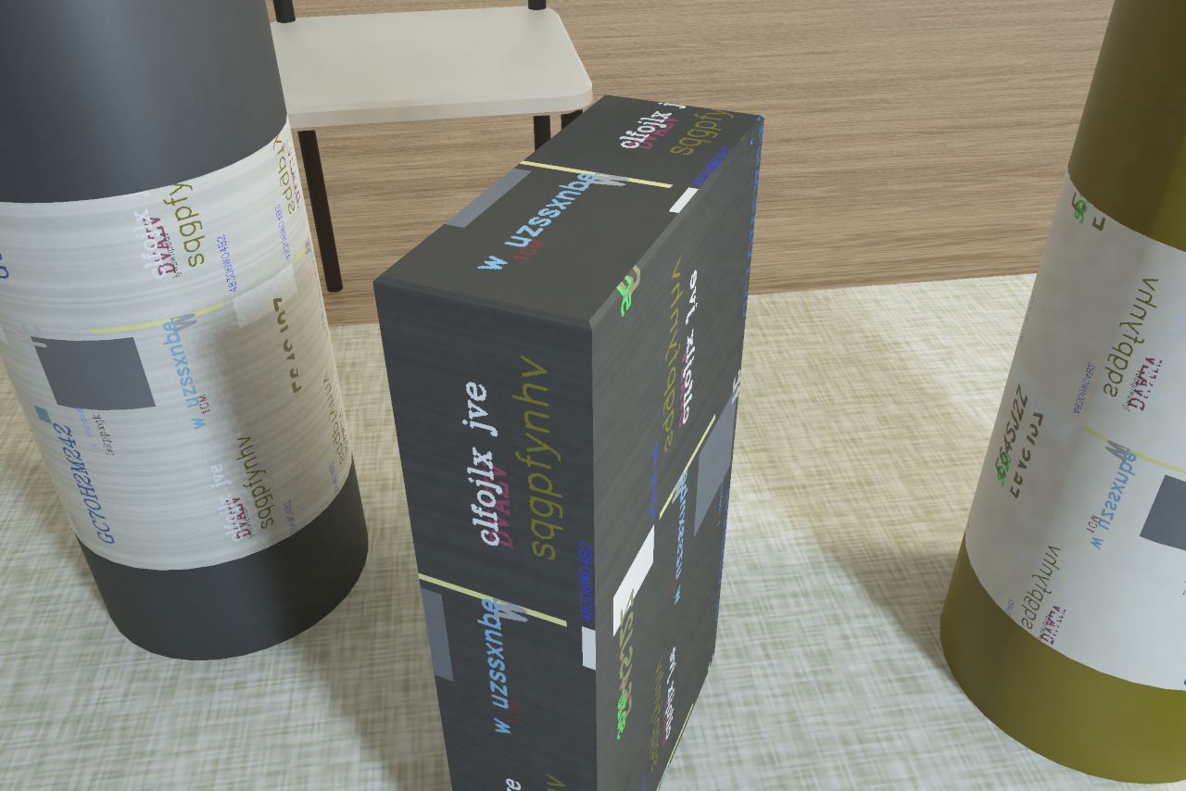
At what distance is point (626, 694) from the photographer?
0.211 meters

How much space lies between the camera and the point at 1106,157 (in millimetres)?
210

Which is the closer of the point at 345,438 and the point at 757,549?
the point at 345,438

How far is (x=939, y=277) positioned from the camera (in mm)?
1773

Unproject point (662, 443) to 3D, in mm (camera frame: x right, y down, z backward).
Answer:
(14, 9, -192)

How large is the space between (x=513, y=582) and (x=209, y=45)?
14.1cm

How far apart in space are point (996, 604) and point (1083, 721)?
0.121ft

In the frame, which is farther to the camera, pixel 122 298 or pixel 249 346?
pixel 249 346

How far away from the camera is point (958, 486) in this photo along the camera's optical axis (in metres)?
0.376

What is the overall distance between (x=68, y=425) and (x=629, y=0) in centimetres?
340.5

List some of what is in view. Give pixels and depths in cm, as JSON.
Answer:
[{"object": "box", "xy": [576, 441], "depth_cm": 15.4}]

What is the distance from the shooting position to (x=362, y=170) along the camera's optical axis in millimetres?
2193

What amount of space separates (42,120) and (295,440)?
109 mm

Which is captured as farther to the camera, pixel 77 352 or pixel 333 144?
pixel 333 144

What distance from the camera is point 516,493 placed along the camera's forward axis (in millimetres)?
166

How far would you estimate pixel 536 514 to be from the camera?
0.167 metres

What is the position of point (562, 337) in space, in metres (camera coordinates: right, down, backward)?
(-0.004, -0.008, -0.144)

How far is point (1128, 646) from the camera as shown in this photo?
0.813 feet
